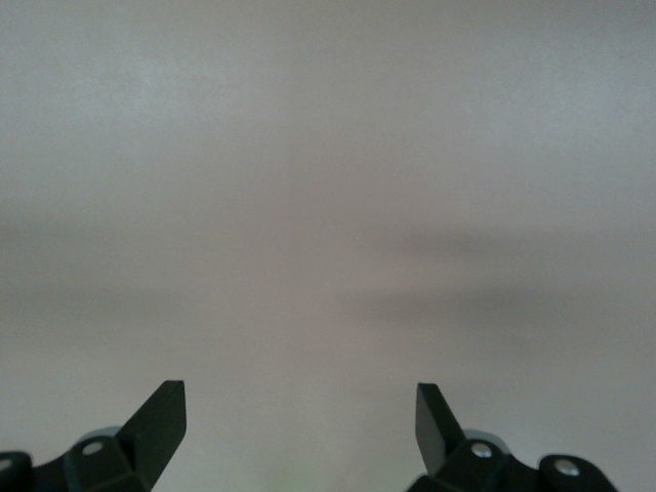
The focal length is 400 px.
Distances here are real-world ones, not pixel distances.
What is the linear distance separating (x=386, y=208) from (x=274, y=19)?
25.3cm

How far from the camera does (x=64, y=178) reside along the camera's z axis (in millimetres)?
479

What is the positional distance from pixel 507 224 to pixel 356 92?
0.254 metres

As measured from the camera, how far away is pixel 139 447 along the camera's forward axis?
0.115m

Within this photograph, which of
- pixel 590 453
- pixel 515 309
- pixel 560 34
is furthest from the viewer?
pixel 590 453

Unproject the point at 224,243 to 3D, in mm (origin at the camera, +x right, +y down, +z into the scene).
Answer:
(-134, -5, 504)

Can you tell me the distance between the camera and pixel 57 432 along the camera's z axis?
564mm

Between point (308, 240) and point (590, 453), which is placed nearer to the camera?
point (308, 240)

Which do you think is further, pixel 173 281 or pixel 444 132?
pixel 173 281

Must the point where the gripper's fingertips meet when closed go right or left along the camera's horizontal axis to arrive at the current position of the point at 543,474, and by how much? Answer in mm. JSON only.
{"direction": "right", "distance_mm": 63}

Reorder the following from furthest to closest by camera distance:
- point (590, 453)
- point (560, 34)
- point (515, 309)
1. point (590, 453)
2. point (515, 309)
3. point (560, 34)

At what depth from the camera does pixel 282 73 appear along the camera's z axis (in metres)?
0.457

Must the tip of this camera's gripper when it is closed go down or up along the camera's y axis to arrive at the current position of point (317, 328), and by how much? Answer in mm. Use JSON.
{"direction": "down", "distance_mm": 49}

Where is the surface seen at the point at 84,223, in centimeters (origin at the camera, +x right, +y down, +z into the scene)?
(-30.8, -3.0, 49.3)

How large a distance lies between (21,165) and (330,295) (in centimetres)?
41.0

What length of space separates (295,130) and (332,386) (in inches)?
13.76

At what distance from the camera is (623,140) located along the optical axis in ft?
1.594

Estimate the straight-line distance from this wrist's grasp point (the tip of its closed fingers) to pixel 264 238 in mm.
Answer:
355

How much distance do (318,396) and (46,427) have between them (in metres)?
0.391

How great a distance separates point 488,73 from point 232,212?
350 millimetres

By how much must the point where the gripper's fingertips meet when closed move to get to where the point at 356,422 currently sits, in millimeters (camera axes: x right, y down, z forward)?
(48, 195, 410)

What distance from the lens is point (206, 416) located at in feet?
1.852

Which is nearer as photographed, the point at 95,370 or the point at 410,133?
the point at 410,133

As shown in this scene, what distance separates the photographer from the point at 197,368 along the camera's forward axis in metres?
0.545

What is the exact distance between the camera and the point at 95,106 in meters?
0.459

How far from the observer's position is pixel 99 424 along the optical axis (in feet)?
1.847

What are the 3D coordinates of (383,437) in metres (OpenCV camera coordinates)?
(0.078, 0.279, 0.581)
